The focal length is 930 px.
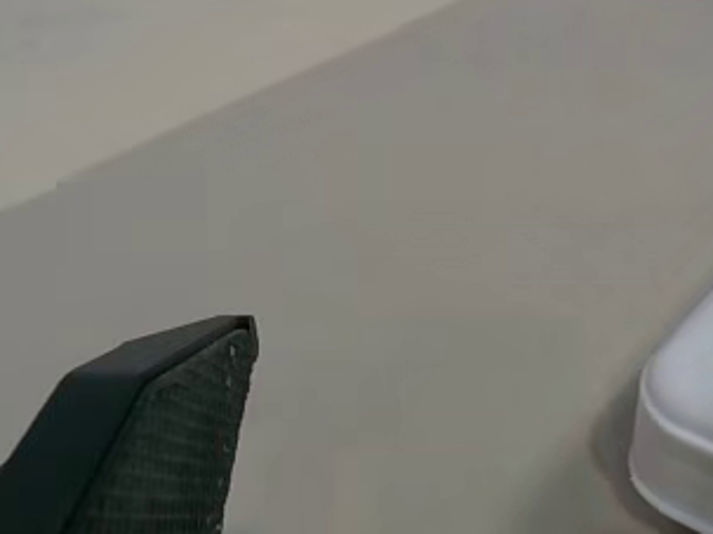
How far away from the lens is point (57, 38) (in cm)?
43.7

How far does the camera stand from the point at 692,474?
15.7 cm

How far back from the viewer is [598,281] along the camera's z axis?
0.238m

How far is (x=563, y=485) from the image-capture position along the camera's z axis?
18.5 cm

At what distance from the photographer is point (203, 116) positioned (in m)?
0.358

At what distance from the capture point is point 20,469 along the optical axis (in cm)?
7.0

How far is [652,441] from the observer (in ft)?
0.531

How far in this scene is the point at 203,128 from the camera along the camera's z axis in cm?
35.1
